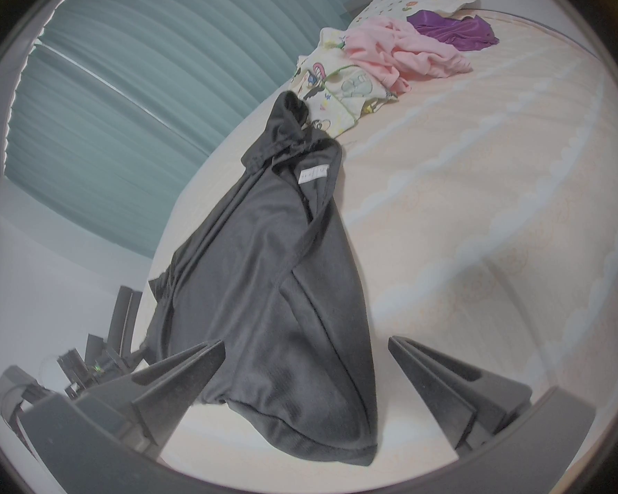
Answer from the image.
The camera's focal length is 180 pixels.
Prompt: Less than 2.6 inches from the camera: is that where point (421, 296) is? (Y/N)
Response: N.

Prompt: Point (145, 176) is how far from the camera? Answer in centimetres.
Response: About 119.8 centimetres.

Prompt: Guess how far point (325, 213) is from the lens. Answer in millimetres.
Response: About 157 millimetres.

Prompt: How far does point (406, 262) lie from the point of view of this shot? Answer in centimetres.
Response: Close to 10.8 centimetres.

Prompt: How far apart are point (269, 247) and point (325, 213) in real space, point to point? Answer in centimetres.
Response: Straight line: 7.2 centimetres.

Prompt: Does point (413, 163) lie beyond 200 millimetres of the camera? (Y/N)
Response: N.

